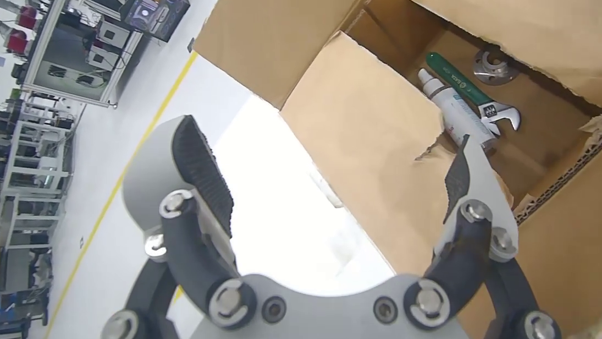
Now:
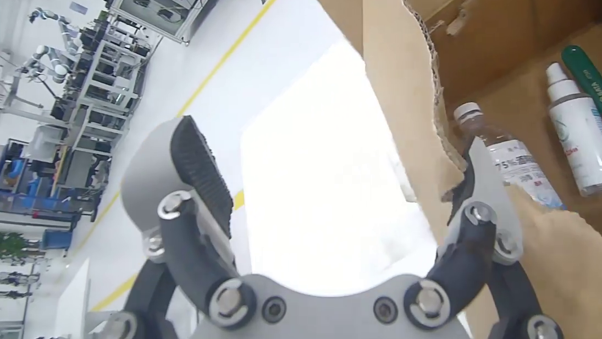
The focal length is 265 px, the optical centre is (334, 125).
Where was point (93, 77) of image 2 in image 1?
[15, 163]
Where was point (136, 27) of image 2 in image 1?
[55, 100]
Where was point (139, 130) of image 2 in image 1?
[78, 208]
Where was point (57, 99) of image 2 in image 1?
out of view
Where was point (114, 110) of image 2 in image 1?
[44, 194]
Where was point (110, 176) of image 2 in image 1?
[54, 269]
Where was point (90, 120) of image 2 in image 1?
[19, 211]
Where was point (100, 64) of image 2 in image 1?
[21, 147]
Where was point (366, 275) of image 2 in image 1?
[323, 282]
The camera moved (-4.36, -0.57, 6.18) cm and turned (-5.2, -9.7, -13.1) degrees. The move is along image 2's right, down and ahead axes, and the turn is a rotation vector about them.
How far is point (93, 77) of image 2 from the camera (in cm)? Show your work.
In image 1: (15, 163)
Lens distortion: too large to triangulate
Depth ≈ 401.9 cm
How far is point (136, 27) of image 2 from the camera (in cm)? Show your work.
In image 1: (55, 100)
Lens distortion: too large to triangulate
Depth ≈ 519.6 cm
